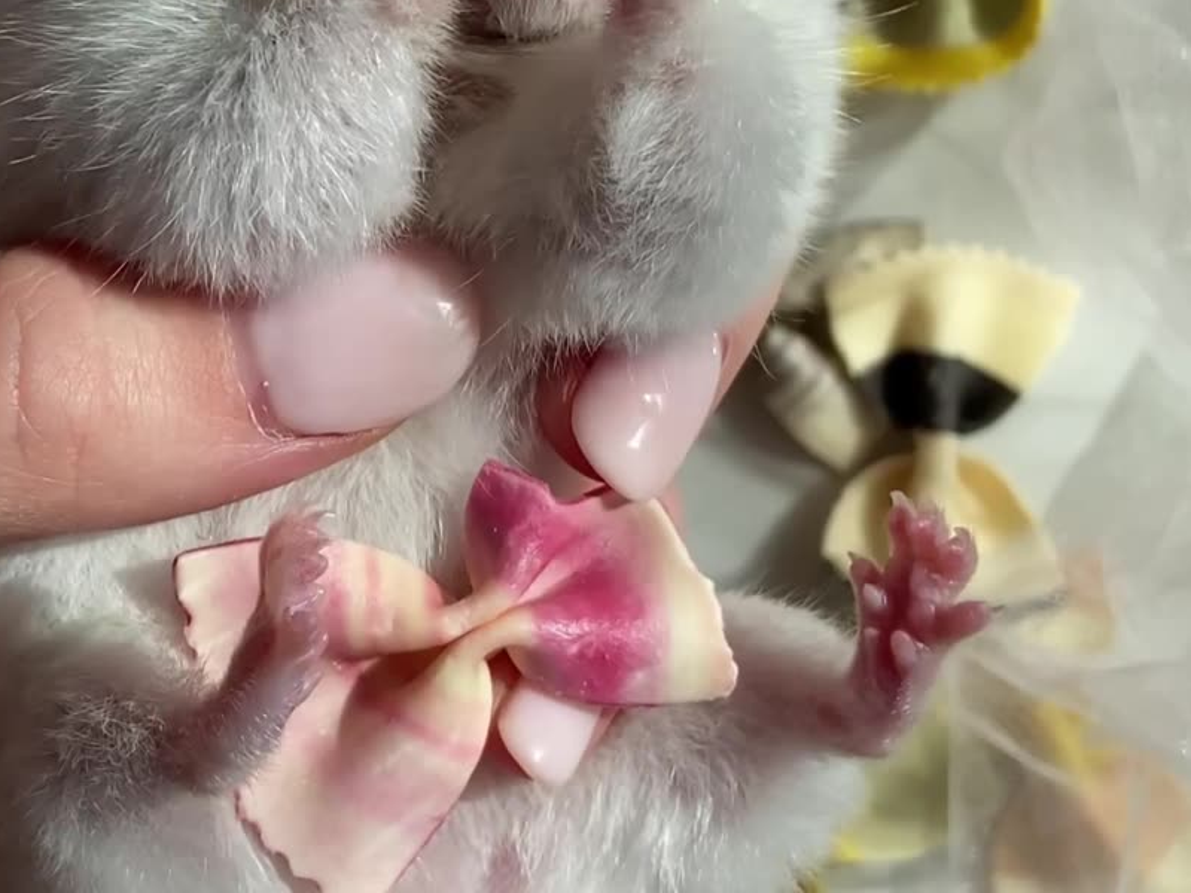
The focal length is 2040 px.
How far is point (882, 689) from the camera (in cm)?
12.7
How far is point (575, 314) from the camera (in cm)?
12.4
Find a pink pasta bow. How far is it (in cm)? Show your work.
Location: (438, 657)
Endpoints: (240, 791), (687, 554)
Apparent size = sqrt((687 - 240)^2 + (791 - 554)^2) = 506 px
Real size: about 3.0 cm
Depth = focal length * real size / apparent size = 2040 * 3.0 / 506 = 12.1 cm
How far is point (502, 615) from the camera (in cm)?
12.1
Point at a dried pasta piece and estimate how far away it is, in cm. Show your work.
Location: (947, 396)
Endpoints: (940, 247), (966, 594)
Apparent size = sqrt((966 - 940)^2 + (594 - 247)^2) = 348 px
Real size: about 3.0 cm
Depth = focal length * real size / apparent size = 2040 * 3.0 / 348 = 17.6 cm
